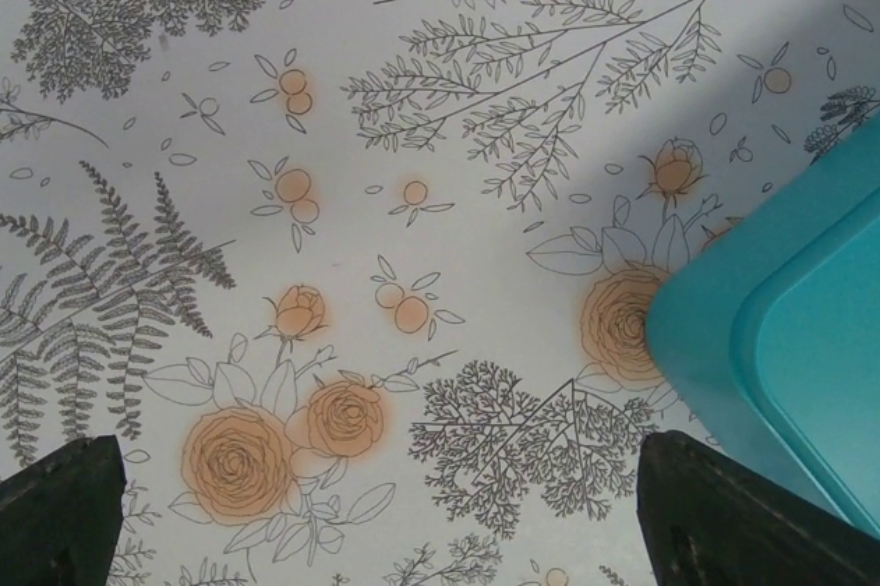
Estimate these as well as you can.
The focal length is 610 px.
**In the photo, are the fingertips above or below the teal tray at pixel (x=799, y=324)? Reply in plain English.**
In the photo, the fingertips are below the teal tray at pixel (x=799, y=324).

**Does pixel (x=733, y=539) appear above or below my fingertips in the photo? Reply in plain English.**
Pixel (x=733, y=539) appears below the fingertips in the photo.

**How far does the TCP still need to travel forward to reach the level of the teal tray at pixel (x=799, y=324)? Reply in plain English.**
Around 2.3in to go.

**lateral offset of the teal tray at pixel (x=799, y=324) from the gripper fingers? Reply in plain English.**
4.2in right to line up with the teal tray at pixel (x=799, y=324).

